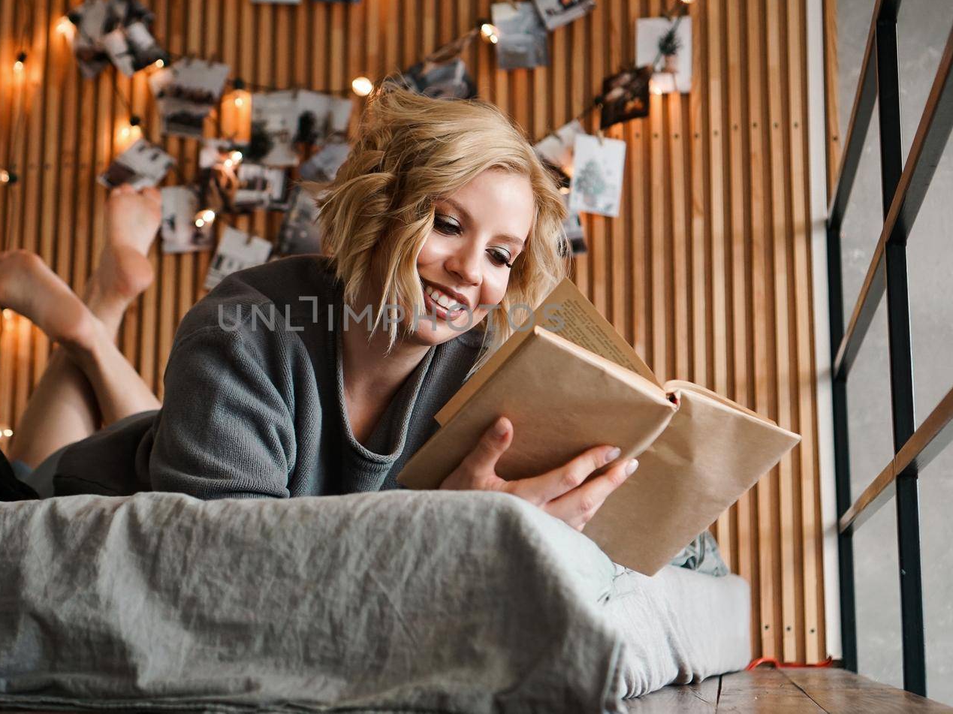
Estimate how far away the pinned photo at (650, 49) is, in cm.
296.3
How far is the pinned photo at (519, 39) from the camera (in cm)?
305.1
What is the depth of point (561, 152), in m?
2.99
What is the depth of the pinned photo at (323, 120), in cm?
311.5
